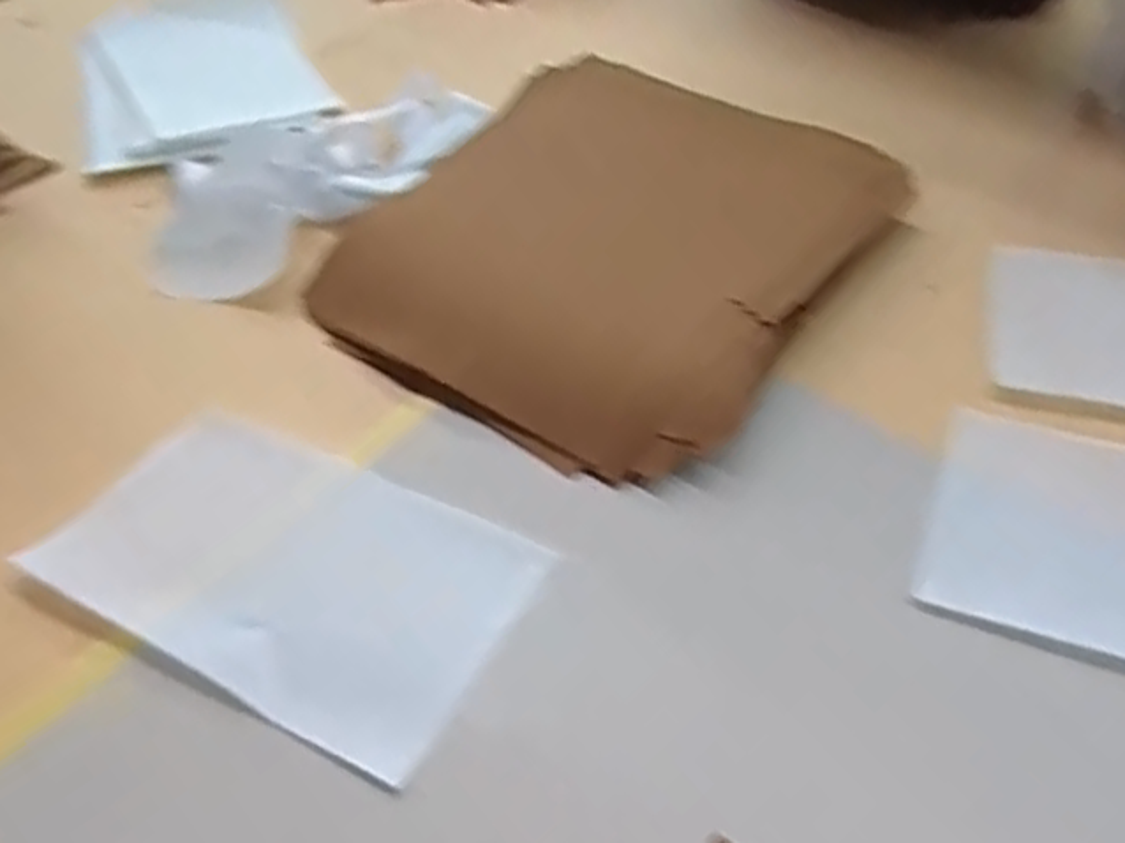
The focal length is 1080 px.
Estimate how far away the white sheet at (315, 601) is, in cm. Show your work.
Edges: (124, 476), (475, 678)
Real size ≈ 15.8 cm
Size in the image = √((475 - 124)² + (678 - 476)²) = 405 px
Distance = focal length × real size / size in the image = 1080 × 15.8 / 405 = 42.1 cm
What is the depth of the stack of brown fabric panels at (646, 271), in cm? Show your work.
Edges: (789, 119), (556, 468)
Real size ≈ 20.6 cm
Size in the image = √((789 - 556)² + (468 - 119)²) = 420 px
Distance = focal length × real size / size in the image = 1080 × 20.6 / 420 = 53.0 cm
